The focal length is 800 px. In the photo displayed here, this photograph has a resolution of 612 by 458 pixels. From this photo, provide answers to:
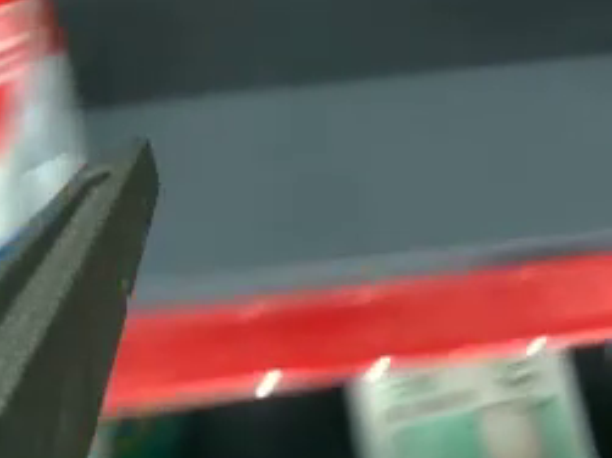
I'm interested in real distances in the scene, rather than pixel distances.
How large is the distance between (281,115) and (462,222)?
0.116 m

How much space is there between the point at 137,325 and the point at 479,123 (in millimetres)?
187

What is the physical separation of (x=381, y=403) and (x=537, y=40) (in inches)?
12.27

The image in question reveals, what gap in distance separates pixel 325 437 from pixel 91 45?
0.397m

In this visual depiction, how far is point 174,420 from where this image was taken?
68.3 cm

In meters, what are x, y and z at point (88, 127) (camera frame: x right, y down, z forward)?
(-0.106, -0.050, 0.411)

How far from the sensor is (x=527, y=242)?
1.076 ft

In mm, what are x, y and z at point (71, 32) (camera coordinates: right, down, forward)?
(-134, -114, 483)

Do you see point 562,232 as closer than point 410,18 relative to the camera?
Yes

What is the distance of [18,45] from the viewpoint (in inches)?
11.62

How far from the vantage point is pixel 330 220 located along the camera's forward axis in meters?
0.347

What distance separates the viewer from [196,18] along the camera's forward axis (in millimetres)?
480

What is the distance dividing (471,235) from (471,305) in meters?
0.030

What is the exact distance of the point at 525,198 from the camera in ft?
1.139

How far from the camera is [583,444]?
24.19 inches

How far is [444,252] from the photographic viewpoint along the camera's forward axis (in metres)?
0.327

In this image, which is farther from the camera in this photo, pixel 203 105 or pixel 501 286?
pixel 203 105

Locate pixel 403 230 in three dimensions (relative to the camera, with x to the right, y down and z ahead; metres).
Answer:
(0.042, 0.001, 0.338)

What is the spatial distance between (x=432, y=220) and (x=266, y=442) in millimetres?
424

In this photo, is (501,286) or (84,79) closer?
(501,286)

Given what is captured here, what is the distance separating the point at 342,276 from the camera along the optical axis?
12.78 inches
